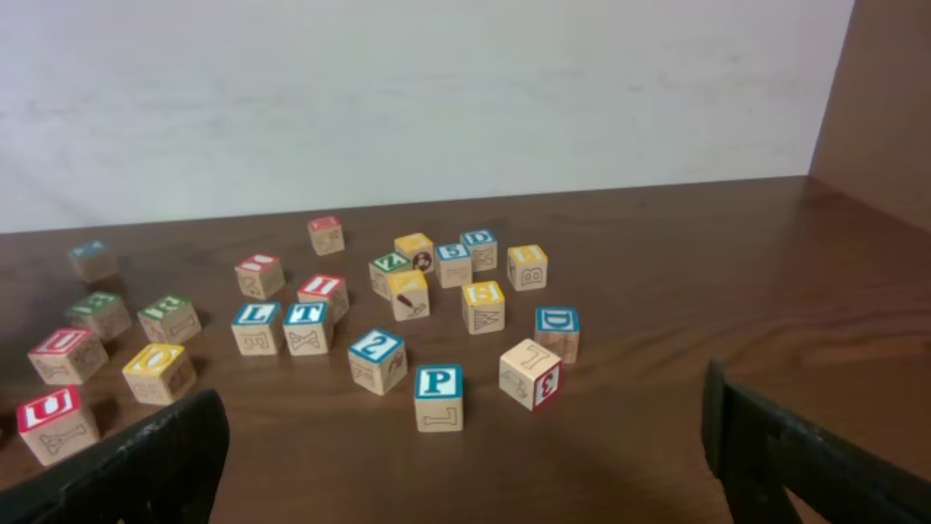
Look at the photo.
Shifting the gripper to the camera's right: is that moving closer to the red-faced cube @ [325, 288]? Answer: no
In standard pixel coordinates, does the pale wooden cube @ [69, 357] have a larger x-coordinate than the red-faced cube @ [325, 288]? Answer: no
